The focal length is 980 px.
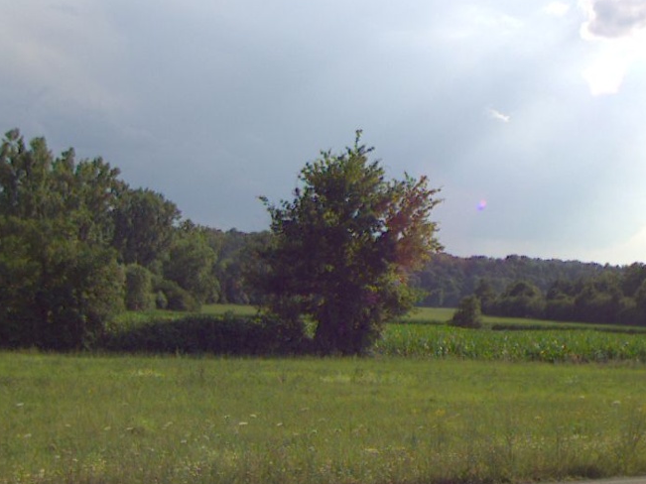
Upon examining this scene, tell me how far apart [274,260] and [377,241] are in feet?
15.3

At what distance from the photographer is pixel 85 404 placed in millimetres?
13325

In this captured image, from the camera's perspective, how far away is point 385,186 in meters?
44.2

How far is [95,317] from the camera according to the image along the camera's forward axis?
39069 millimetres

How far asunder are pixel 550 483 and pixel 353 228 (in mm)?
33062

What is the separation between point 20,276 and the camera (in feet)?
127

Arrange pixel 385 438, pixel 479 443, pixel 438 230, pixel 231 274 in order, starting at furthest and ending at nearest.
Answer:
pixel 231 274 → pixel 438 230 → pixel 385 438 → pixel 479 443

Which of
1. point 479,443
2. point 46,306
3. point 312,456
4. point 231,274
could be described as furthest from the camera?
point 231,274

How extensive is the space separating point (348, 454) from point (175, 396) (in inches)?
243

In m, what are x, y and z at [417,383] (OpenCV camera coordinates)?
(2.07, 3.00, 21.39)

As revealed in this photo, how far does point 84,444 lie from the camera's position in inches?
432

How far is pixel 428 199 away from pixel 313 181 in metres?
4.99

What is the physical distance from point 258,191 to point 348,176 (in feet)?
13.2

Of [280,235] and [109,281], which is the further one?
[280,235]

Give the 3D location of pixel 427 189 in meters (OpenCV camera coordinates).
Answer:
(4.49, -2.12, 43.09)

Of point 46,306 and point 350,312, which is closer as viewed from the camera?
point 46,306

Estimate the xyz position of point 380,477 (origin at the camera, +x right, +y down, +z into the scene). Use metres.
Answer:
(0.60, 2.37, 10.09)

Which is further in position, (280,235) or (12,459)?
(280,235)

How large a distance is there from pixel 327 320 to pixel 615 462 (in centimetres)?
3057

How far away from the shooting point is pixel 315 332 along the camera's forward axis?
41.8 meters

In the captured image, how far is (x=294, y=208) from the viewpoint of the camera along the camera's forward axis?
4451 centimetres

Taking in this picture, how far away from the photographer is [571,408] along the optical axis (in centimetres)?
1632

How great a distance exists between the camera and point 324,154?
1780 inches
